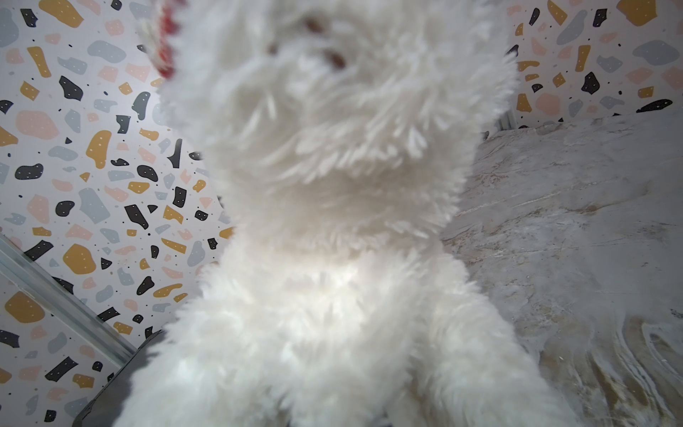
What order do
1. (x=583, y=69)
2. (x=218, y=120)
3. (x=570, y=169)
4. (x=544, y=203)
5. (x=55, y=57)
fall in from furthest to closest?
(x=583, y=69) → (x=55, y=57) → (x=570, y=169) → (x=544, y=203) → (x=218, y=120)

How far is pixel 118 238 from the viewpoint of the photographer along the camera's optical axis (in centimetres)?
55.6

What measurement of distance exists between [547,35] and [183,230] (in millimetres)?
969

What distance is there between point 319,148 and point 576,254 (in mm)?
389

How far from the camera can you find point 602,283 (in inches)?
10.13

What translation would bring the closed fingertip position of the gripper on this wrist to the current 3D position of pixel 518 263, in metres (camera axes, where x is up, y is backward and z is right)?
(0.001, -0.236, 0.251)

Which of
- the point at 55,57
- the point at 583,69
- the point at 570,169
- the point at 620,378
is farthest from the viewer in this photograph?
the point at 583,69

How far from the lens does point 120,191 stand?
54.0cm

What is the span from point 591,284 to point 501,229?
0.474 ft

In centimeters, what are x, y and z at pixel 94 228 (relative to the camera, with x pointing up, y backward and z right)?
(-0.7, -53.9, -54.6)

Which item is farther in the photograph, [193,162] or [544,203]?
[193,162]

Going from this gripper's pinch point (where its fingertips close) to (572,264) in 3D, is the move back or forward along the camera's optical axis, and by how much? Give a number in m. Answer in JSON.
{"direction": "forward", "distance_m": 0.195}

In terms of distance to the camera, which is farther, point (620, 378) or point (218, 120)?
point (620, 378)

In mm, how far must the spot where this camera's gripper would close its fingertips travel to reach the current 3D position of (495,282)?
319

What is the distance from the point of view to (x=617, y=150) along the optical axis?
1.309 feet

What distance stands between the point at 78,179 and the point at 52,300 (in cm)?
25.2

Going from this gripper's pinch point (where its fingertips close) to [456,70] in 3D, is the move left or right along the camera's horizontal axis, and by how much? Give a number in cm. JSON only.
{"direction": "right", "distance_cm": 3.0}

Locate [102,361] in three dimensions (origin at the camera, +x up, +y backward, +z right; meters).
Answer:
(-0.296, -0.554, -0.544)

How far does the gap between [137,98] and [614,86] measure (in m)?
1.01

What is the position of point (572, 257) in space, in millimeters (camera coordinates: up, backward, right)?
(-38, -296, 292)

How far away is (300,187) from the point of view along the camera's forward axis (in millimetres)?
62

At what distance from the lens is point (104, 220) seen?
54.2cm

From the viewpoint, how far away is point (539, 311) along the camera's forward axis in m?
0.27

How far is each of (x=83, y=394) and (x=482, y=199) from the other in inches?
35.43

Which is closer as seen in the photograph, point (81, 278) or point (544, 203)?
point (544, 203)

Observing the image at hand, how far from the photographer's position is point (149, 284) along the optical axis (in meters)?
0.59

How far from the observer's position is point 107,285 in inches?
22.37
